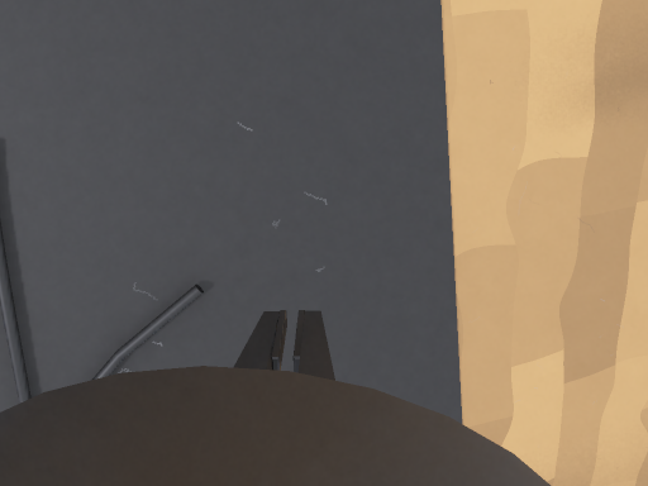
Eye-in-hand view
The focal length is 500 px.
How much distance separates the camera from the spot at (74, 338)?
21.6 cm
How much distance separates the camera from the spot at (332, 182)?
21.5 cm
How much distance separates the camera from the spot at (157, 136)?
19.2 cm
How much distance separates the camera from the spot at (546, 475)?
32.6 cm
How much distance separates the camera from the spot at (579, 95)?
22.5 cm
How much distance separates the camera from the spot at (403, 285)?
24.3 cm
